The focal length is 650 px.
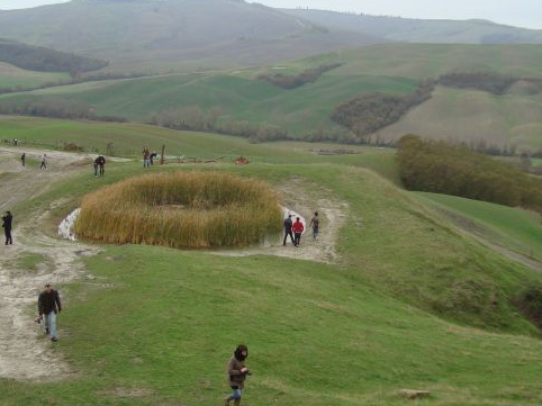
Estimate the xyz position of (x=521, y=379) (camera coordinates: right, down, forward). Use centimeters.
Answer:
(679, 480, 1839)

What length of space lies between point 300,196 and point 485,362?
1982 centimetres

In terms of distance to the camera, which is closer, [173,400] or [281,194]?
[173,400]

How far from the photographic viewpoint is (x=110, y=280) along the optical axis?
2255cm

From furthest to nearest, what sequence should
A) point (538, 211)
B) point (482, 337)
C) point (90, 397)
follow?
1. point (538, 211)
2. point (482, 337)
3. point (90, 397)

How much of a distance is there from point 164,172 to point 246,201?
23.5 feet

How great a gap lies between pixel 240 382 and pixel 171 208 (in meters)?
20.3

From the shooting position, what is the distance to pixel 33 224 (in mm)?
32857

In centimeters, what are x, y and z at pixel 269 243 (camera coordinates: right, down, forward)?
(-10, 199, 3226)

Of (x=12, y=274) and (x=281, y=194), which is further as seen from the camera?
(x=281, y=194)

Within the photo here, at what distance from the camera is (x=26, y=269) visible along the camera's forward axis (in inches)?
954

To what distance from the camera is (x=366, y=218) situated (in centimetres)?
3515

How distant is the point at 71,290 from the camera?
21.5 meters

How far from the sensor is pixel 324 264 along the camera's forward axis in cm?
2870

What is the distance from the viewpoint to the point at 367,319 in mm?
22476

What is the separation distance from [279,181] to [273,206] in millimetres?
6284

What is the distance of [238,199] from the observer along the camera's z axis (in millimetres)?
34871

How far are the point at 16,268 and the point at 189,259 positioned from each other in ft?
21.6

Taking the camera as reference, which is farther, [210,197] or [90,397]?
[210,197]

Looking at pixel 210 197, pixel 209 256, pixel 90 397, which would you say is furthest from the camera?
pixel 210 197

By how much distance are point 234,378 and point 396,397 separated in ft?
14.6

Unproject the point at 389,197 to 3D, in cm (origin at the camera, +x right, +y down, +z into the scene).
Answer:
(697, -34, 3912)

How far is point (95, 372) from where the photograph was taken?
51.4 feet
